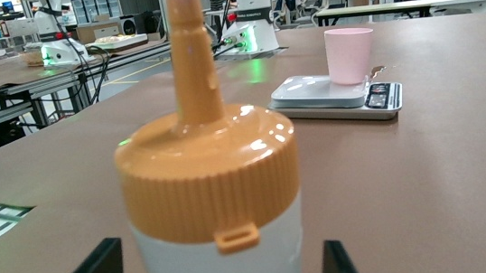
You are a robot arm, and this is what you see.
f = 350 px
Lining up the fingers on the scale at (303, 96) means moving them 0.100 meters to the right and 0.052 meters up.
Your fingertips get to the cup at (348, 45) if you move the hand 0.168 meters to the right, 0.130 meters up and 0.390 meters forward.
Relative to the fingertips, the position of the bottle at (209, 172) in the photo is higher.
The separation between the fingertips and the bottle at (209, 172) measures 0.097 meters.
